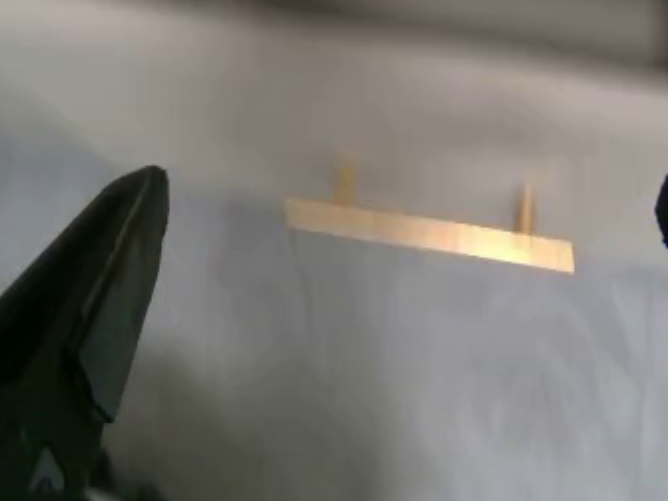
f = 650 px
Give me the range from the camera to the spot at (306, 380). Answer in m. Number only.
0.730
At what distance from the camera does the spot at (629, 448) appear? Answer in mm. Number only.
706
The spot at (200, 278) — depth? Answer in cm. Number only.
74.8
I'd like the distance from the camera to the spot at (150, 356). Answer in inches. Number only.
29.4
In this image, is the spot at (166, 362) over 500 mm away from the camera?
yes
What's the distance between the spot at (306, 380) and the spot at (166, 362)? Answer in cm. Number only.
15.6
